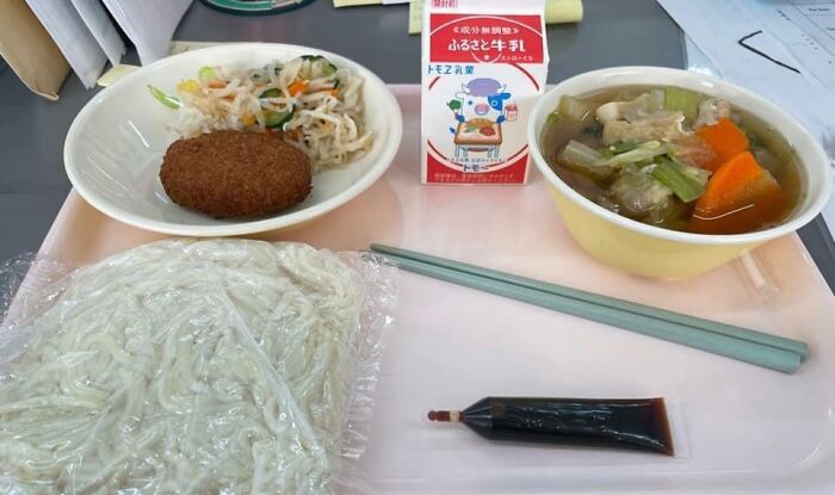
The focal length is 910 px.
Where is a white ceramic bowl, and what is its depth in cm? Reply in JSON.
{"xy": [146, 136], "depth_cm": 47.9}
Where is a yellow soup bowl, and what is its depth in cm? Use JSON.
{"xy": [661, 241], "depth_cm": 37.9}
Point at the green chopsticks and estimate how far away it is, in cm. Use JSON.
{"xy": [611, 313], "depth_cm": 39.9}
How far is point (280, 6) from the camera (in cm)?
64.6
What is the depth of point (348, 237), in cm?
44.5
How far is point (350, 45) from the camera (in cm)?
61.4
